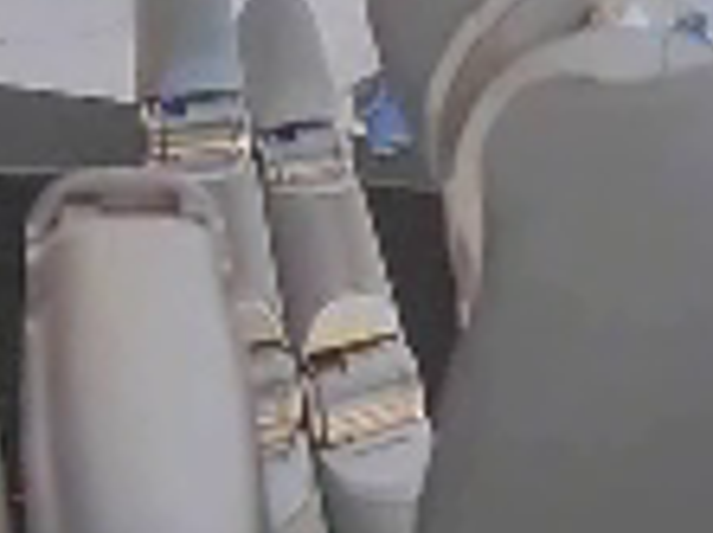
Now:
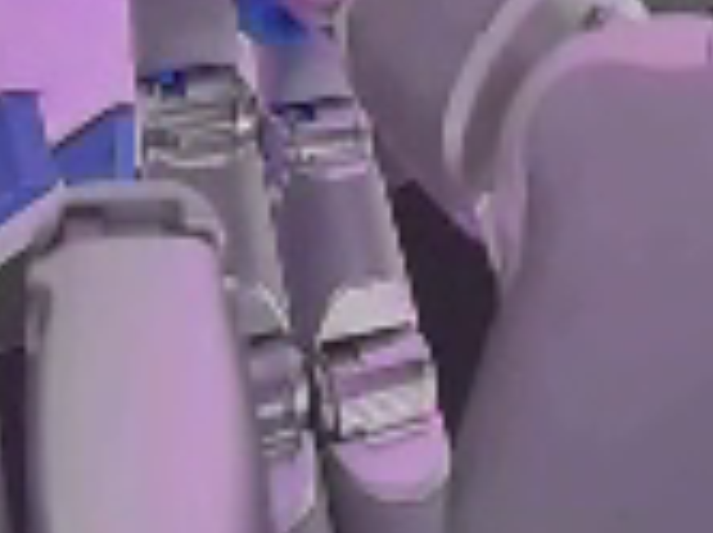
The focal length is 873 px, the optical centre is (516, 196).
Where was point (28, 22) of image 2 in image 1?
out of view
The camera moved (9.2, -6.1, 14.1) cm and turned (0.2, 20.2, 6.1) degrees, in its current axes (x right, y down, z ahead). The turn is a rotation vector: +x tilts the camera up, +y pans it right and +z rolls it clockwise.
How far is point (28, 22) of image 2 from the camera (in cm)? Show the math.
Same point in image 1: out of view, so can't triangulate
Estimated depth ≈ 14.5 cm
